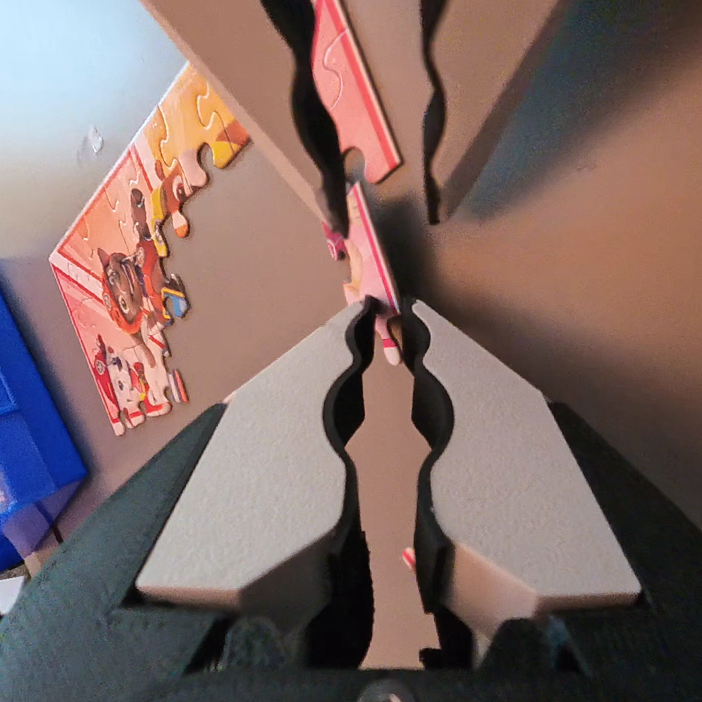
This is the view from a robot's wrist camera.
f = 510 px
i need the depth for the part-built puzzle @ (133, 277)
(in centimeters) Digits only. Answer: 27
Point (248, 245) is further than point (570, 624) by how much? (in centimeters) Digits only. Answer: 15
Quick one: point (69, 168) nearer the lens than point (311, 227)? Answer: nope
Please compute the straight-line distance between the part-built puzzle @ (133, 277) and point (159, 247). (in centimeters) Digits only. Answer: 4
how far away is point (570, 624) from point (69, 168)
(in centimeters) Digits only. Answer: 32
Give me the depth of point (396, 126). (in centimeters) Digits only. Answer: 15
